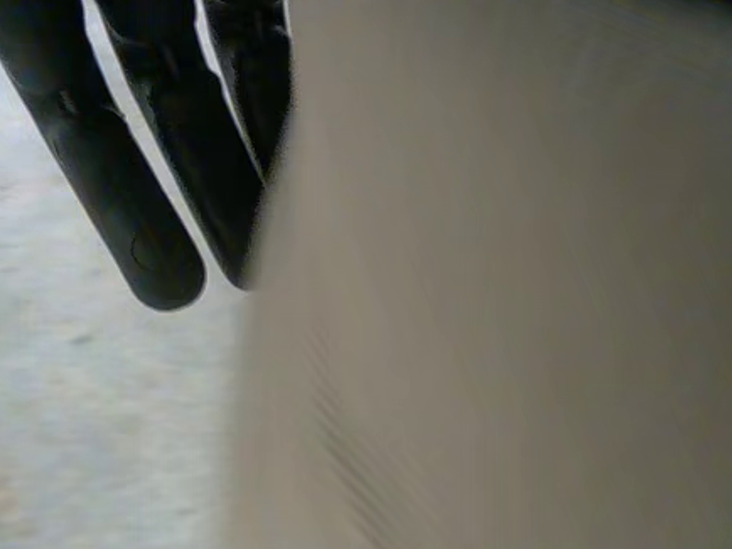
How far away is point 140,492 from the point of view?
52.7cm

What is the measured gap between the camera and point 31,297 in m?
0.555

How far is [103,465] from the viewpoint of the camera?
52.6 centimetres

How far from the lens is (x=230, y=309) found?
0.597m

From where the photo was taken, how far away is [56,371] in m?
0.540

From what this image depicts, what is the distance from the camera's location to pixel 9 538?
49.2 centimetres

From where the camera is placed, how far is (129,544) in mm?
512

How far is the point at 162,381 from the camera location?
55.9 cm

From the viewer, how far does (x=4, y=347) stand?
0.536 meters
